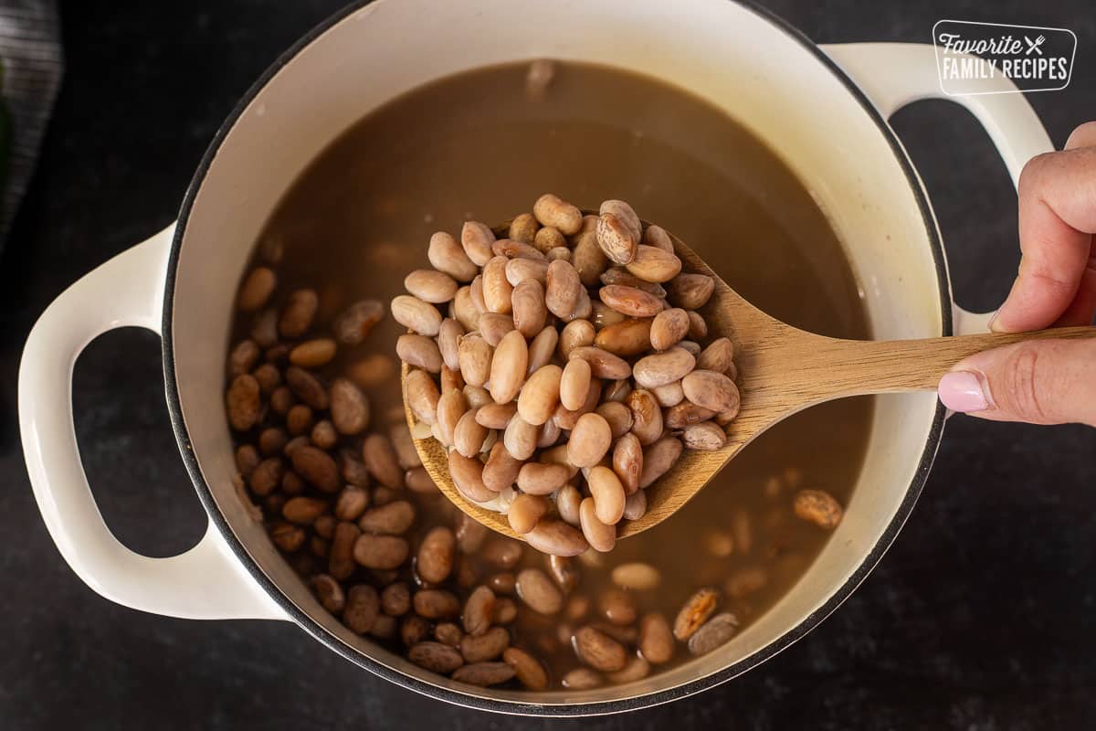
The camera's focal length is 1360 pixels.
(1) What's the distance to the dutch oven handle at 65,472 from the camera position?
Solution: I'd estimate 44cm.
